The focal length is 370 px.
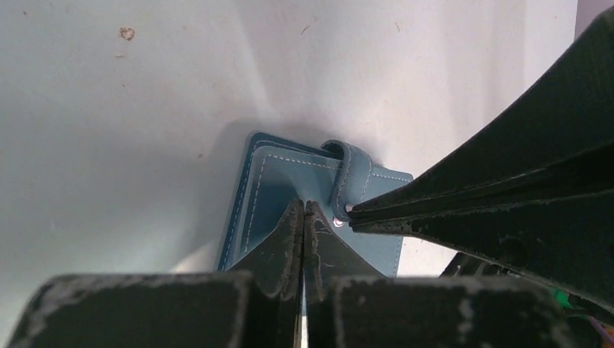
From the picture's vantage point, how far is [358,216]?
0.153 meters

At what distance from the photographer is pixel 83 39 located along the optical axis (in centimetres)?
10.2

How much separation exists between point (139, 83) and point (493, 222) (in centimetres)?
11.1

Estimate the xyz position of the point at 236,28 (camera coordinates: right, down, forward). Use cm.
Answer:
(-2.6, -5.4, 13.5)

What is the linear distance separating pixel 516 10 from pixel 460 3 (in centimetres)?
11.1

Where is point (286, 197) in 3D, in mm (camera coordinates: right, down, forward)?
(-9, 10, 156)

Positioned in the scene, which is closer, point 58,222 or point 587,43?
point 587,43

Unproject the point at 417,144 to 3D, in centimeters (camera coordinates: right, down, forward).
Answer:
(7.3, -2.0, 24.5)

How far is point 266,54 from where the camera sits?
0.147 metres

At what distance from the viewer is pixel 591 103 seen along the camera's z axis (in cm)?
6.5

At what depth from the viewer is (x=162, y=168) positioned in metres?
0.126

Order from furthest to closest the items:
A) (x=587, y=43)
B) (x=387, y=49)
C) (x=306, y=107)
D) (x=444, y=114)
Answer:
(x=444, y=114) > (x=387, y=49) > (x=306, y=107) > (x=587, y=43)

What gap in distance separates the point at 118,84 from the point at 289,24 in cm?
7.3

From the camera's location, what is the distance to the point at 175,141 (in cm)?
12.8

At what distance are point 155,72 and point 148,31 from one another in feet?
0.042

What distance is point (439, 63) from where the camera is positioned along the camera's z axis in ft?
0.799

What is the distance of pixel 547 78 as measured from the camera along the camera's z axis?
0.076 m

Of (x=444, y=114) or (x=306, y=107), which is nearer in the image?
(x=306, y=107)

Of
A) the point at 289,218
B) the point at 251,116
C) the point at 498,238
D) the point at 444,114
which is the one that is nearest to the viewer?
the point at 498,238

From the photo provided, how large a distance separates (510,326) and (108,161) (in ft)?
0.379

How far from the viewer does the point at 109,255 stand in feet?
0.395

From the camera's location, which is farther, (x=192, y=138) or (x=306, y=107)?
(x=306, y=107)

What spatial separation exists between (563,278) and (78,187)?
0.126 m
